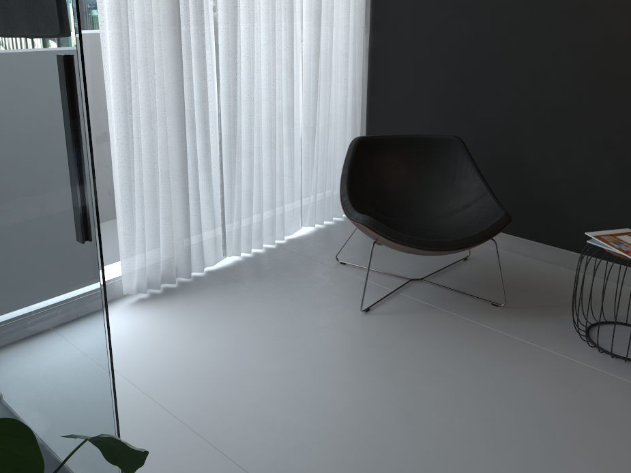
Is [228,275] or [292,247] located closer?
[228,275]

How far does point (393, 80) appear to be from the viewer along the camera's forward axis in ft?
12.1

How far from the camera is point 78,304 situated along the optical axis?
1.41 metres

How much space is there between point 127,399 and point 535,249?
228 cm

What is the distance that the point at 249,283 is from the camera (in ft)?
10.2

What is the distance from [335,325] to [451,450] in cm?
84

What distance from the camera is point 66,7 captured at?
119 cm

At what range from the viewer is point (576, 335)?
2673 millimetres

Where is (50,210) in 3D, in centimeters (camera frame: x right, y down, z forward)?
(-57, -6, 129)

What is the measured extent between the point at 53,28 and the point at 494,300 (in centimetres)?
237

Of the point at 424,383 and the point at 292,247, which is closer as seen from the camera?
the point at 424,383

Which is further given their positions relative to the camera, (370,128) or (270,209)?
(370,128)

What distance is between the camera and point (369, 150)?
10.4 ft

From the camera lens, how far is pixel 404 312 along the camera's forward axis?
9.32 feet

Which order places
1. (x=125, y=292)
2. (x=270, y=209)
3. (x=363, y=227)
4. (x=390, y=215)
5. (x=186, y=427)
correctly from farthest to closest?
(x=270, y=209)
(x=390, y=215)
(x=125, y=292)
(x=363, y=227)
(x=186, y=427)

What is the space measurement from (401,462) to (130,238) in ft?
5.10

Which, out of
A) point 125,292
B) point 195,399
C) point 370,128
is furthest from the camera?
point 370,128

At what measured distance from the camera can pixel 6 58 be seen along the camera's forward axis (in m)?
1.14

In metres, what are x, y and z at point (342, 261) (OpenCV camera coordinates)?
(0.15, 0.13, 3.32)

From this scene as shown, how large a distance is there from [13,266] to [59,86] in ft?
1.28

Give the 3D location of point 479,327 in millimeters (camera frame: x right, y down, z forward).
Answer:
(724, 397, 2726)

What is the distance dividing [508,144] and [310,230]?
1282 millimetres

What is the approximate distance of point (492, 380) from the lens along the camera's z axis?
2368 mm
